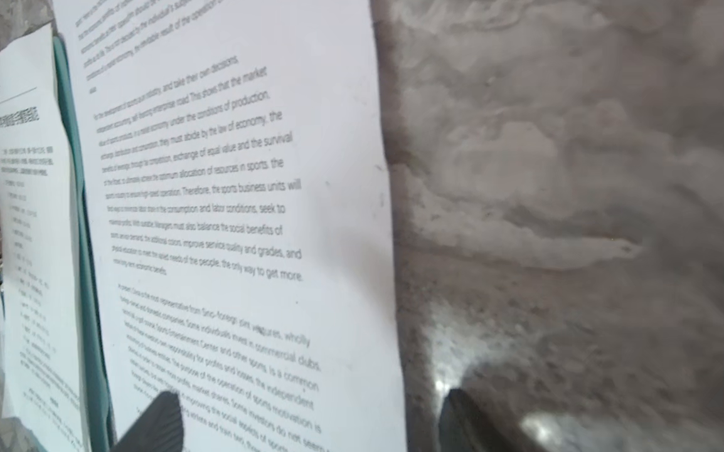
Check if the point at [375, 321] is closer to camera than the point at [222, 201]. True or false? true
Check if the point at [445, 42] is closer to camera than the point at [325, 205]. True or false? true
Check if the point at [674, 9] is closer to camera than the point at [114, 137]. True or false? true
